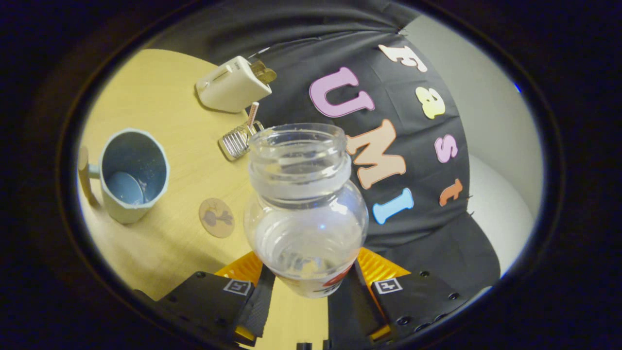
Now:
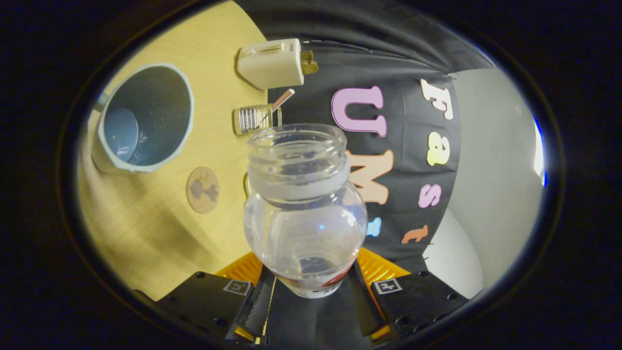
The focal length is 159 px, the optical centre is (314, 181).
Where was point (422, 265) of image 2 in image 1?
[470, 221]
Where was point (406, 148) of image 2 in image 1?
[401, 111]
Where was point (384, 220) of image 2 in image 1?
[413, 189]
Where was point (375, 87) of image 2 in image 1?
[342, 68]
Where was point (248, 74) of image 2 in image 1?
[215, 104]
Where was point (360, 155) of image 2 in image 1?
[360, 135]
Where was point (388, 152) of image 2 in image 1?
[386, 122]
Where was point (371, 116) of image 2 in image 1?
[352, 96]
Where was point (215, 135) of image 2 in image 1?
[211, 167]
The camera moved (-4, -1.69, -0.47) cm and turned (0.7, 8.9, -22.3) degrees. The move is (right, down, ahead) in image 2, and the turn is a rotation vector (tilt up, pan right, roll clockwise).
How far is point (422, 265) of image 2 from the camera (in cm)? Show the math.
In image 1: (470, 221)
Lens distortion: too large to triangulate
Depth by eye ≈ 88.8 cm
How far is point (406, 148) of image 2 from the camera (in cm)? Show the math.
In image 1: (401, 111)
Lens distortion: too large to triangulate
Depth by eye ≈ 83.6 cm
